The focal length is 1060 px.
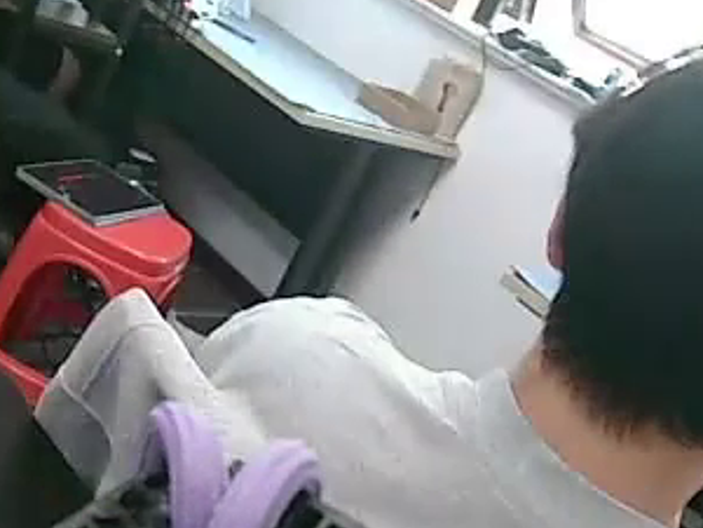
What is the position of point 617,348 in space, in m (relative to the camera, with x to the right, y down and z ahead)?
(0.132, 0.042, 0.537)

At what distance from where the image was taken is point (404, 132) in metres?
2.63

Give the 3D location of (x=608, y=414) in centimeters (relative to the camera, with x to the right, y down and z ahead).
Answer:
(13.1, 7.7, 55.2)

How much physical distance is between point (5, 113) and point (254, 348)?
1.59 meters

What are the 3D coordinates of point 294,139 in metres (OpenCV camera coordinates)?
(-0.157, -0.338, 2.892)

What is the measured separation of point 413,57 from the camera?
2909 mm

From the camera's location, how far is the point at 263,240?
2967 millimetres

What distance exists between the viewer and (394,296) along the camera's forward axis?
292.3cm

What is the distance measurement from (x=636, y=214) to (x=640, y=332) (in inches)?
2.25

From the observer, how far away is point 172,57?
297.5 cm

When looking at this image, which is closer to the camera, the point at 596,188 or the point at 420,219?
the point at 596,188

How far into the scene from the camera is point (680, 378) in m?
0.53

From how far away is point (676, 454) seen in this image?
553 mm

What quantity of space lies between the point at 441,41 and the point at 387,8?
0.664 ft

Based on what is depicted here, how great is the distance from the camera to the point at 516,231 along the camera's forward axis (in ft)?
8.84

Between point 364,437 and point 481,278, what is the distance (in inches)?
86.51

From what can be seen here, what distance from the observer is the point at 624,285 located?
52.6 cm

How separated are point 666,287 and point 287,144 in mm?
2441

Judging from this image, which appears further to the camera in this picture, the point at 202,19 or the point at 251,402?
the point at 202,19

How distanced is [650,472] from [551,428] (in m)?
0.05
